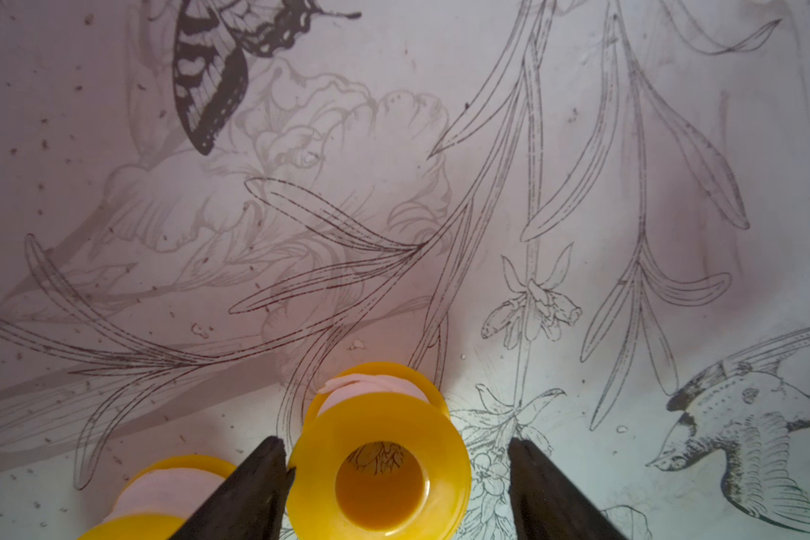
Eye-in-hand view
1. Determine if the yellow spool @ (364, 519) is positioned left of the end effector. Write 1 for yes and 0 for no.
1
